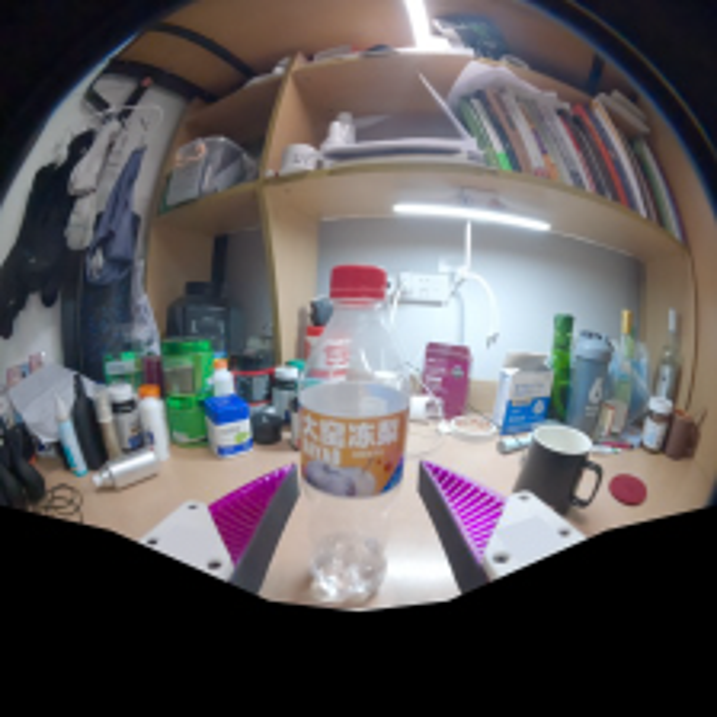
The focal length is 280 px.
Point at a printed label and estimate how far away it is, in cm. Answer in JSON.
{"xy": [340, 456], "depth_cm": 12.5}
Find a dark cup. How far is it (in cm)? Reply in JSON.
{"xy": [555, 459], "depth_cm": 23.8}
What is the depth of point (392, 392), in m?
0.13
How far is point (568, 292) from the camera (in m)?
0.67
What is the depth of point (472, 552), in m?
0.07
